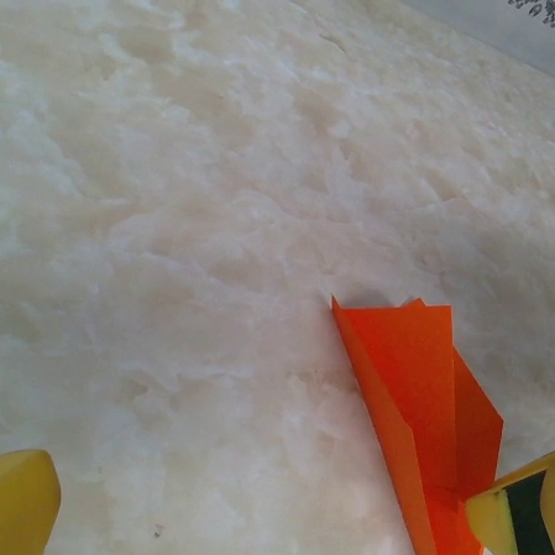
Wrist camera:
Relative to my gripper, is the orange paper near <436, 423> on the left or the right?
It's right for the orange paper near <436, 423>.
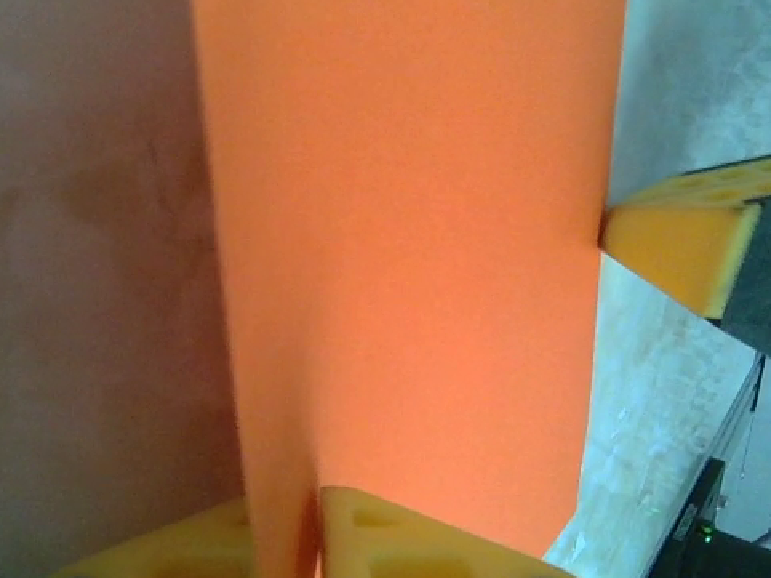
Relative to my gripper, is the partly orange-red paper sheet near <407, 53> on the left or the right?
It's right for the partly orange-red paper sheet near <407, 53>.
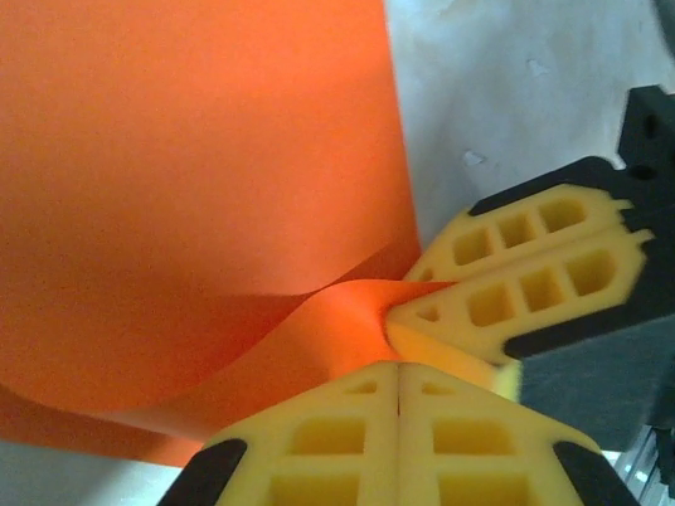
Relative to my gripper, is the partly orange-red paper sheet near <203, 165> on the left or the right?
It's left for the partly orange-red paper sheet near <203, 165>.
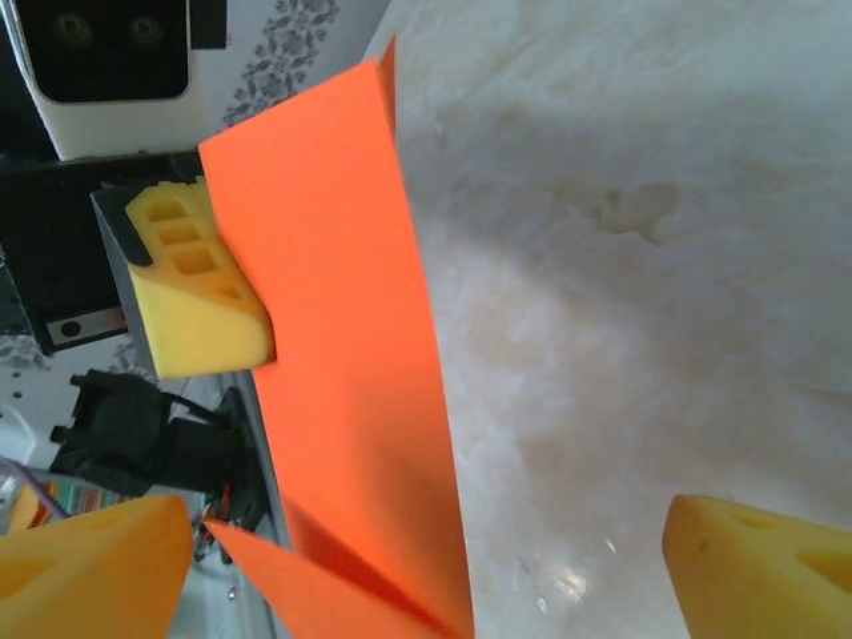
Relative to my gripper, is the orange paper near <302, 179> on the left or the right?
It's left for the orange paper near <302, 179>.
